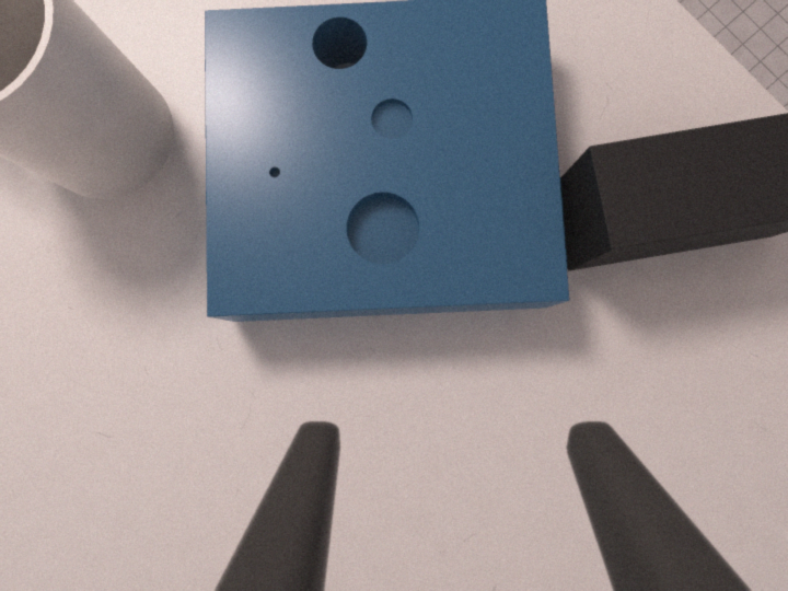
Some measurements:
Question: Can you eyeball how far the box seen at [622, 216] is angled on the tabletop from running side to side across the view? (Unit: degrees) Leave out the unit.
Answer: 10

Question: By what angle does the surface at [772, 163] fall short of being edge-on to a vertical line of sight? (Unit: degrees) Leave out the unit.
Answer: 90

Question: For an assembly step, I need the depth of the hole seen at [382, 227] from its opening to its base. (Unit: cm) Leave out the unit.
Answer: 0.9

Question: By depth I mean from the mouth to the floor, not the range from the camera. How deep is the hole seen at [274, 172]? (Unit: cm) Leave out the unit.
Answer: 0.5

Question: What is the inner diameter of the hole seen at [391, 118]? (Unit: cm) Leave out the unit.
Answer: 2.0

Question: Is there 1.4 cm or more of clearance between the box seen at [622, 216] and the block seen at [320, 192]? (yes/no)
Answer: No.

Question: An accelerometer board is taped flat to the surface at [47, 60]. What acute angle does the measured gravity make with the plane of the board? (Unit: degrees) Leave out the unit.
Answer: 1

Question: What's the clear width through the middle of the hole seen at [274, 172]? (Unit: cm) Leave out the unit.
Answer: 0.5

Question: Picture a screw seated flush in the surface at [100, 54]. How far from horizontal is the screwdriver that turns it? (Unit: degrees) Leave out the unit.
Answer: 0

